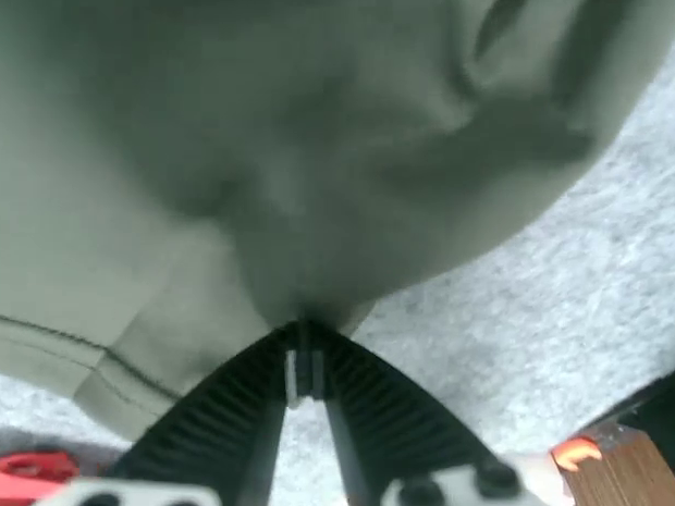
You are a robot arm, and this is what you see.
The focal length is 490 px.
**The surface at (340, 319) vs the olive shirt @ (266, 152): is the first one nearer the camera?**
No.

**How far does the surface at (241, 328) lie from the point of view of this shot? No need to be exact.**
As far as I can tell, the surface at (241, 328) is 13 cm from the camera.

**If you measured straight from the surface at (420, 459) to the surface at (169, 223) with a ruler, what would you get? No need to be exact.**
From the surface at (420, 459) to the surface at (169, 223) it is 8 cm.

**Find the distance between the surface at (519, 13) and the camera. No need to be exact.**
From where the picture was taken, the surface at (519, 13) is about 9 cm away.

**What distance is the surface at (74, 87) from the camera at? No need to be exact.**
The surface at (74, 87) is at a depth of 10 cm.

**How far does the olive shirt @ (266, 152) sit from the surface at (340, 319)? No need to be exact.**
Straight-line distance, the surface at (340, 319) to the olive shirt @ (266, 152): 5 cm.

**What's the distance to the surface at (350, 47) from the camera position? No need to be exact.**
The picture puts the surface at (350, 47) at a depth of 10 cm.

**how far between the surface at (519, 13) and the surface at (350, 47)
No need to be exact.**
From the surface at (519, 13) to the surface at (350, 47) it is 3 cm.

